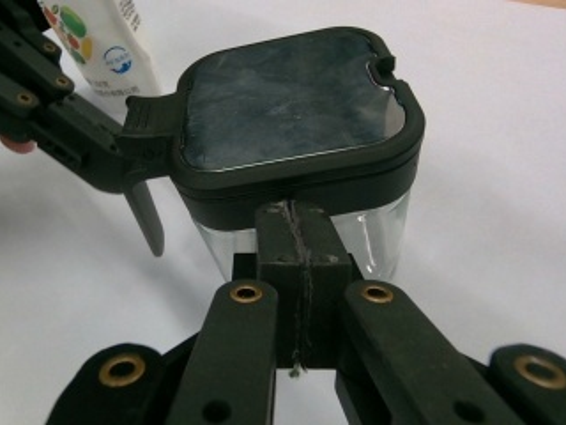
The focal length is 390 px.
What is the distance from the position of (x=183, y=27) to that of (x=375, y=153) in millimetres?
332

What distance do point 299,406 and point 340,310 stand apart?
8.8 centimetres

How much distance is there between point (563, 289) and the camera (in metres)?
0.158

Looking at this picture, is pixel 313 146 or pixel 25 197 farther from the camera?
pixel 25 197

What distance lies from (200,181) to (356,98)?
47 millimetres

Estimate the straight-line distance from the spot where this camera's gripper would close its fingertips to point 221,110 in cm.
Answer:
4.2

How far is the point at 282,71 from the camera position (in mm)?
126

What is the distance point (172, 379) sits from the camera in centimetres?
5.7

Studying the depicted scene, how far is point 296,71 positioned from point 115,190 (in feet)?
0.282

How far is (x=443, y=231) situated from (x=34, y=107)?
0.586 ft

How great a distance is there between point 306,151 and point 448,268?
0.350ft

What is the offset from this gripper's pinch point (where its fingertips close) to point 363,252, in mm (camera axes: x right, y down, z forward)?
(26, 7, 22)

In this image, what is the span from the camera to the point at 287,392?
14.7 cm

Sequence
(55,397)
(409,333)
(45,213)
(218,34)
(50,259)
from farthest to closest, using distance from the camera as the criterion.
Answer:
(218,34) > (45,213) > (50,259) > (55,397) > (409,333)

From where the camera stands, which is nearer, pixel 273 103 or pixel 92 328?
pixel 273 103

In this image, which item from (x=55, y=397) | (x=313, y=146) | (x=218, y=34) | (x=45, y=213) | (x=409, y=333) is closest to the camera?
(x=409, y=333)

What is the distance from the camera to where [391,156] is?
0.110m

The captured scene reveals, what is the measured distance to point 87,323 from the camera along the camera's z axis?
178 millimetres

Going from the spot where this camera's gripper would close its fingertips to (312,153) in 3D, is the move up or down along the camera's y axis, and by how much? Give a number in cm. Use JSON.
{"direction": "up", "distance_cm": 2.2}

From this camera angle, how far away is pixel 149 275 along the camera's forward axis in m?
0.190

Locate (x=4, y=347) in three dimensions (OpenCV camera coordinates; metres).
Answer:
(-0.134, 0.065, 0.175)

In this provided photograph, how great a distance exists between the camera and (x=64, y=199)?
23.6 cm

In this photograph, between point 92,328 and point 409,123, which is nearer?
point 409,123

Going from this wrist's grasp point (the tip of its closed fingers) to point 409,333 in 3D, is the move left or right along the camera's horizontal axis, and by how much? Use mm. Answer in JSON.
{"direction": "right", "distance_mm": 18}

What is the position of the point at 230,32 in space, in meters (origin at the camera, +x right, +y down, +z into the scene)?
(-0.048, -0.164, 0.347)

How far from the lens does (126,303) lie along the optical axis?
0.596 ft

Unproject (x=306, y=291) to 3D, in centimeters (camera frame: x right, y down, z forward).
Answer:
(0.5, 1.5, 7.6)
